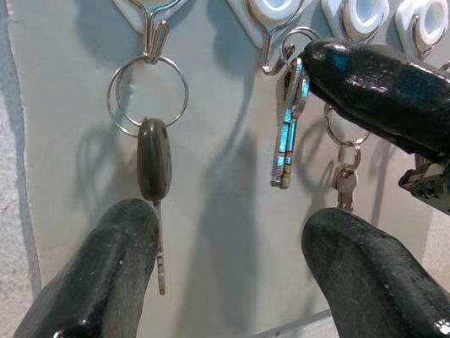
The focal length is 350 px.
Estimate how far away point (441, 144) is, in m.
0.136
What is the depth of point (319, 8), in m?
0.182
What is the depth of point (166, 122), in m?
0.160
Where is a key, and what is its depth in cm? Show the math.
Location: (344, 180)
Edge pixels: (332, 185), (353, 189)
Apparent size = √((353 − 332)² + (189 − 185)²) = 21 px
Actual size ≈ 1.3 cm
Depth = focal length × actual size ÷ apparent size = 350 × 1.3 ÷ 21 = 21.7 cm
